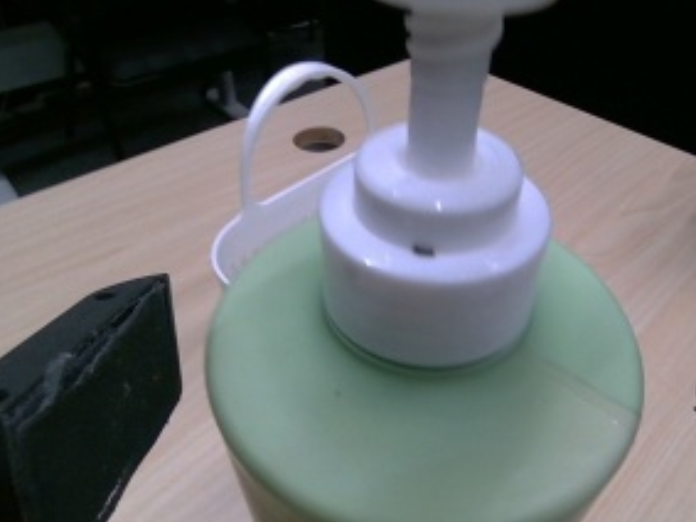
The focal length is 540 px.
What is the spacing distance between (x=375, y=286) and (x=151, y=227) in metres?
0.38

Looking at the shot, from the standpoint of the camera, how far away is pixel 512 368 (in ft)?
0.28

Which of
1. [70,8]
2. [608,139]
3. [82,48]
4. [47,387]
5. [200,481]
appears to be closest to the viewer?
[47,387]

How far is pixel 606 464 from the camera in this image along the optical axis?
7.5 cm

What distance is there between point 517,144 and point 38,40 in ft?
4.86

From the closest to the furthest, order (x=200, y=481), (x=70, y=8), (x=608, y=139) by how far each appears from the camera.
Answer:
(x=200, y=481) → (x=608, y=139) → (x=70, y=8)

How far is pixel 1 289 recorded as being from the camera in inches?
14.61

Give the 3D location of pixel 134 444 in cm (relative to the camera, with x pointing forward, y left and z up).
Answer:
(8.0, 3.1, -2.7)

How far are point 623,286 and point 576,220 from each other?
0.253 ft

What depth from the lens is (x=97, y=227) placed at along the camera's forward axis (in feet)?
1.38

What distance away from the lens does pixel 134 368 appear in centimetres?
7.9

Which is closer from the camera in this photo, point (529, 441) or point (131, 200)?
point (529, 441)

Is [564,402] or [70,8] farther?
[70,8]

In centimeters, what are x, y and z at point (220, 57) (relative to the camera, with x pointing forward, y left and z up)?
(130.0, 30.1, 48.3)

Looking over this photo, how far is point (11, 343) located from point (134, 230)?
0.12 m

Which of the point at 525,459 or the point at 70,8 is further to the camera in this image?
the point at 70,8

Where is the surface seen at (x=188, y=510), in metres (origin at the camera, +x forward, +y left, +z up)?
(0.254, 0.074, -0.117)

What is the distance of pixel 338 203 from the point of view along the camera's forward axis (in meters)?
0.07

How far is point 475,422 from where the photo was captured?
78 mm

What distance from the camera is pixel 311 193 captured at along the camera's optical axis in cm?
28.3

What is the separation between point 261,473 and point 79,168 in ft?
6.04

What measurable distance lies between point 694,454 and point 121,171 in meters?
0.47

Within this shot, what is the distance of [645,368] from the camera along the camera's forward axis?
0.30 meters
